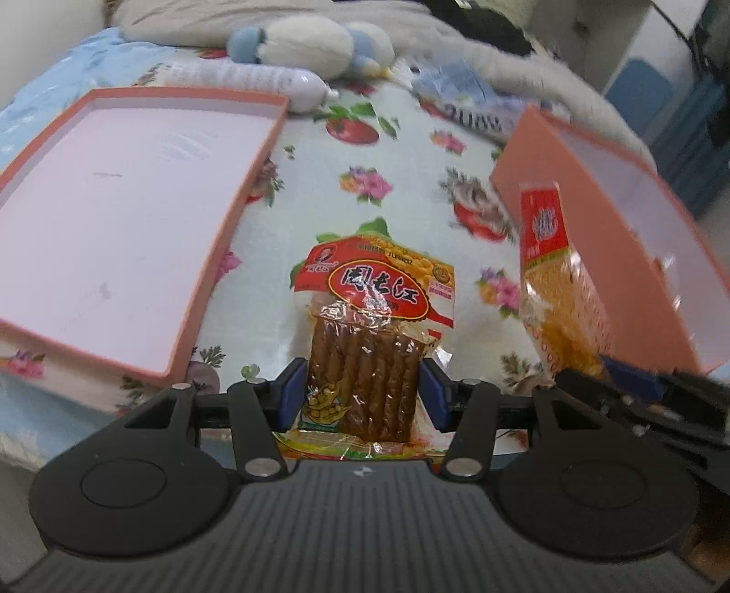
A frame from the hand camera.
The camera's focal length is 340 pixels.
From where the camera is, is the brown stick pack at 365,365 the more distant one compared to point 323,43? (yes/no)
no
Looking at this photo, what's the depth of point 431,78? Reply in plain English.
It's 51.2 centimetres away.
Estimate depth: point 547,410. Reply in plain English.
It's roughly 8.0 centimetres from the lens.
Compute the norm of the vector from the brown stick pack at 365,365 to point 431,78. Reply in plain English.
They're about 55.0 centimetres apart.
